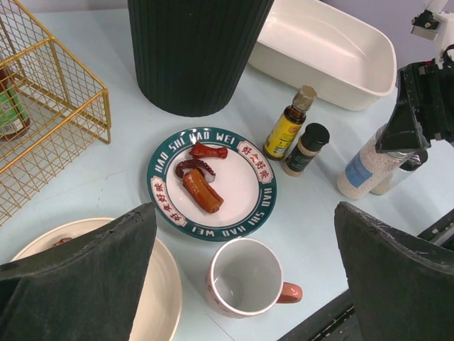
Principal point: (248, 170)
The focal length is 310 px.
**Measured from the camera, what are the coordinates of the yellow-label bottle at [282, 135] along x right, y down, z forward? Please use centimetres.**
(5.5, -5.8, 49.5)

